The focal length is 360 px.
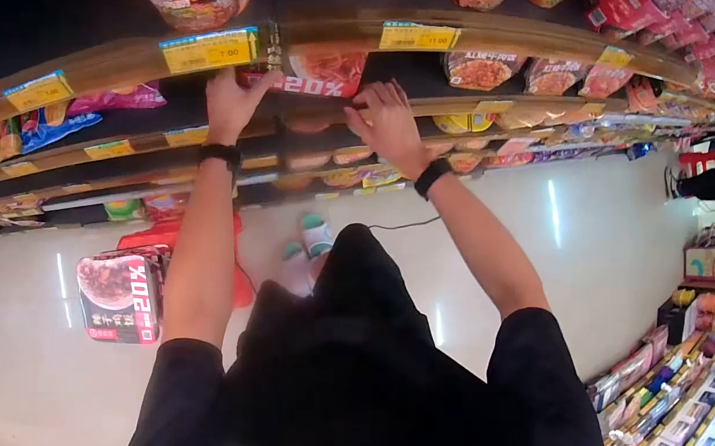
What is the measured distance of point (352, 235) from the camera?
94.6cm

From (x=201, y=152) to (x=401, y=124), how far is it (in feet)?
0.92

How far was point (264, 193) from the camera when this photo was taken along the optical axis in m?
1.31

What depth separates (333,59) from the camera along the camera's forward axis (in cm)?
44.1

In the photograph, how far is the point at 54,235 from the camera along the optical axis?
1.12 m

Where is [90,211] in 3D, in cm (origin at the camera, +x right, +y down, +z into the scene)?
(-102.6, -2.5, 108.9)

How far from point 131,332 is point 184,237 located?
338mm

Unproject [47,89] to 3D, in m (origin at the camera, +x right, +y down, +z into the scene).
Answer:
(-0.309, -0.133, 0.236)

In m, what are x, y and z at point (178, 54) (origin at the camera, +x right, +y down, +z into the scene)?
(-0.158, -0.153, 0.264)

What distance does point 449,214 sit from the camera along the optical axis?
0.45 m

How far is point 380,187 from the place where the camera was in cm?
147.1

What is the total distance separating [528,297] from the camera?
0.37 meters

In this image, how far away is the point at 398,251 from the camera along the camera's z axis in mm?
4397

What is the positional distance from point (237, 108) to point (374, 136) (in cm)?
20.2

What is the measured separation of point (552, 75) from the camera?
558 millimetres
